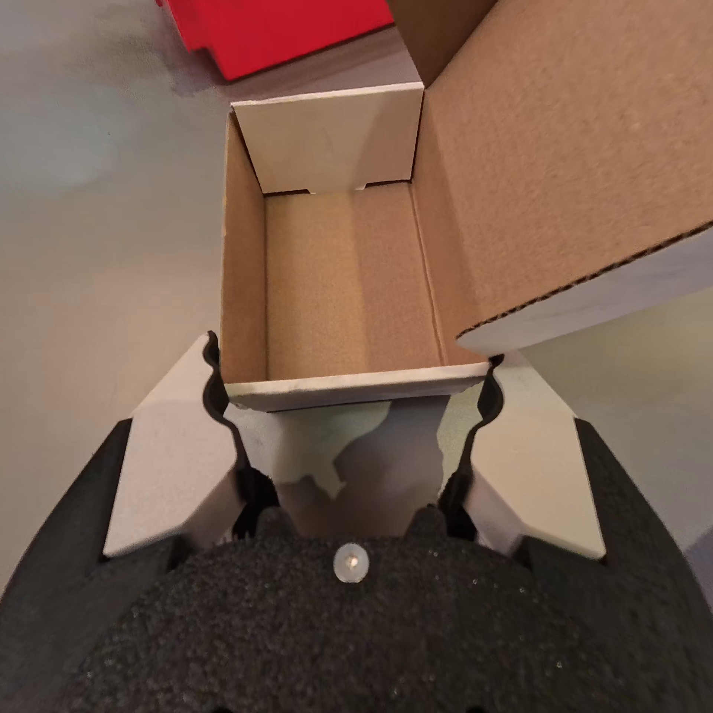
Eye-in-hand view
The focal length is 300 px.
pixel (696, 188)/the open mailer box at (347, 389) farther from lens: the open mailer box at (347, 389)
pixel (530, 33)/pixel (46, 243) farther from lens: pixel (46, 243)
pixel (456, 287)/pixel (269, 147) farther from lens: pixel (269, 147)
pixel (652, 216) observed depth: 7.3 cm
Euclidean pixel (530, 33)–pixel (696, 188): 8.9 cm
